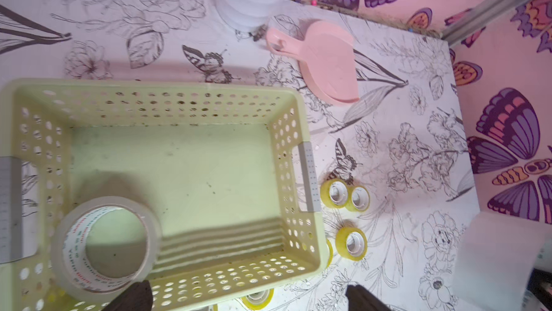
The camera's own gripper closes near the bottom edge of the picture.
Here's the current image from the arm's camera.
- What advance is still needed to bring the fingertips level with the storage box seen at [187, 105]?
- 8.0 inches
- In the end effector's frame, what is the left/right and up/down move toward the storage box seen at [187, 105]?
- 3.0 inches to the left, 1.9 inches up
